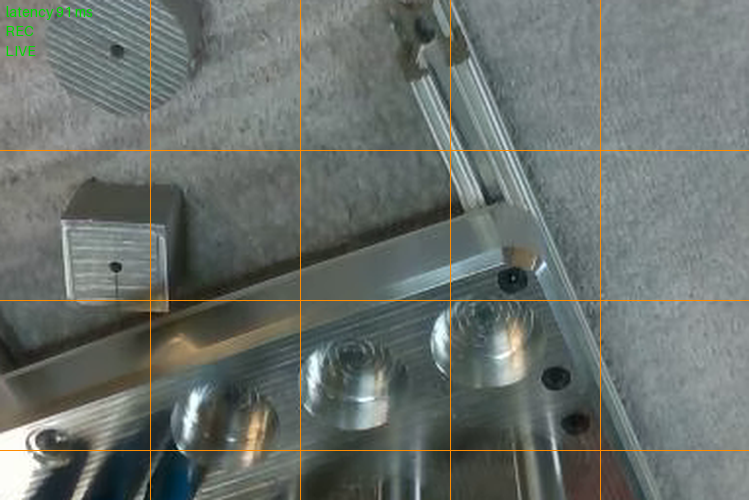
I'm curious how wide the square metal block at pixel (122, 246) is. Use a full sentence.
To fit around the square metal block at pixel (122, 246), the fingers should spread 4.4 centimetres.
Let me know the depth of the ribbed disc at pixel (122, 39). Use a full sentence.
From the viewpoint of this photo, the ribbed disc at pixel (122, 39) is 40.7 centimetres away.
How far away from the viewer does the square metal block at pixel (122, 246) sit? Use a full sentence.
The distance between the lens and the square metal block at pixel (122, 246) is 44.3 centimetres.
